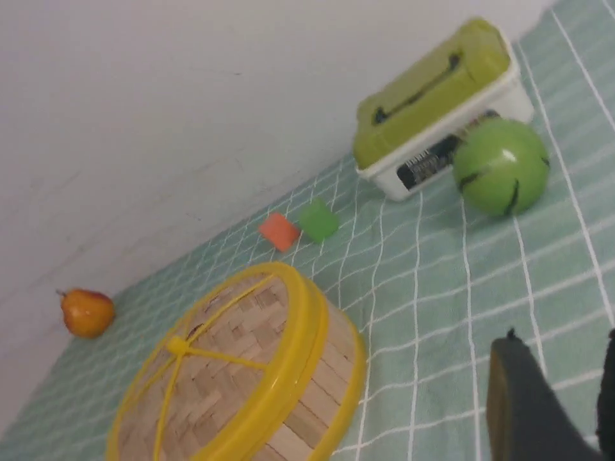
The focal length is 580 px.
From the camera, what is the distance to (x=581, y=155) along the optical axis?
0.40 m

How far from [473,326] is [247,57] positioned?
1.418ft

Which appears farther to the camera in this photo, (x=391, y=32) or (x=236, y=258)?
(x=236, y=258)

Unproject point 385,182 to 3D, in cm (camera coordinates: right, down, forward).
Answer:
(6.8, -4.2, 50.5)

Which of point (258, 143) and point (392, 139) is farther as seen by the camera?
point (258, 143)

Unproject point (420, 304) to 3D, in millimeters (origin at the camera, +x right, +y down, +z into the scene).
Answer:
(79, 52, 401)

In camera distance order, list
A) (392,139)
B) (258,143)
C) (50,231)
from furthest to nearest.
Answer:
(50,231), (258,143), (392,139)

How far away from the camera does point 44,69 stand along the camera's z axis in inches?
27.29

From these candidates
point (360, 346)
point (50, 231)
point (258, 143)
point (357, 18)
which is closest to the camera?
point (360, 346)

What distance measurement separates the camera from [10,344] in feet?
3.47

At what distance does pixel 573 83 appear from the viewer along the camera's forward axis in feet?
1.52

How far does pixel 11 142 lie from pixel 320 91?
411 mm

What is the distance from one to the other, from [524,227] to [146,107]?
49.9cm

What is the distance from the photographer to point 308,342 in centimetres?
35.5

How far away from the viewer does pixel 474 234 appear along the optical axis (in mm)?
414

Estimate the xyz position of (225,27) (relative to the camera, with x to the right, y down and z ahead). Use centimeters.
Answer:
(-8.9, -22.1, 63.9)

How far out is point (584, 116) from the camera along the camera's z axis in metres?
0.42

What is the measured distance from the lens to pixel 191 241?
865 mm

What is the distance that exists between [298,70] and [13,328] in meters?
0.72

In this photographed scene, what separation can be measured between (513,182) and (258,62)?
38.2 centimetres

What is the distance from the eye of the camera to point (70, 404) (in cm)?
77.2

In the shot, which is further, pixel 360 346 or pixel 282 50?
pixel 282 50

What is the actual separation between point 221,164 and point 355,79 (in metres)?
0.21
